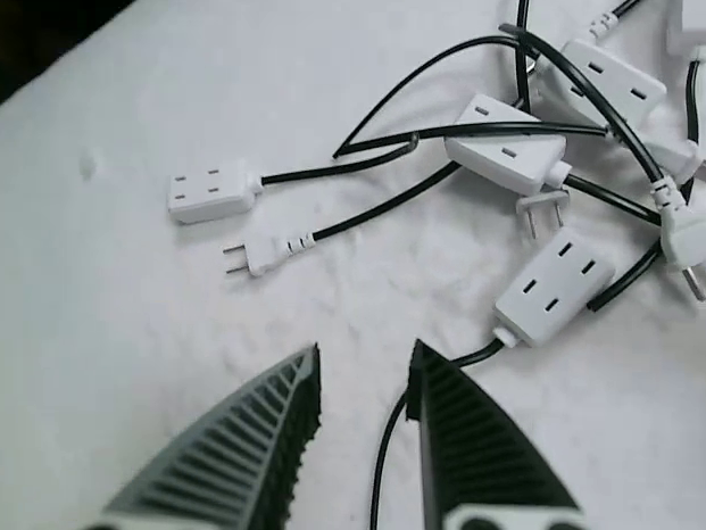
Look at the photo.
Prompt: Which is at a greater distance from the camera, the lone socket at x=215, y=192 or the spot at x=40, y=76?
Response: From the camera's viewpoint, the farther of the lone socket at x=215, y=192 and the spot at x=40, y=76 is the spot at x=40, y=76.

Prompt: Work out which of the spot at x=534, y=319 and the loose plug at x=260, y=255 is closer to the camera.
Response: Between the spot at x=534, y=319 and the loose plug at x=260, y=255, the one that comes first in depth is the spot at x=534, y=319.

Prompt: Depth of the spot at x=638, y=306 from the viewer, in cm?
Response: Looking through the camera, the spot at x=638, y=306 is about 22.2 cm away.

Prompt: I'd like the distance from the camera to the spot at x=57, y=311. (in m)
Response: Looking through the camera, the spot at x=57, y=311 is about 0.337 m away.

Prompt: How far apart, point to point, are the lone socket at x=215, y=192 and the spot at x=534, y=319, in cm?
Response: The spot at x=534, y=319 lies at a distance from the lone socket at x=215, y=192 of about 18.5 cm.

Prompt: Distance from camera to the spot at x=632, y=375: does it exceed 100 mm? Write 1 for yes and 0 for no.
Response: 1

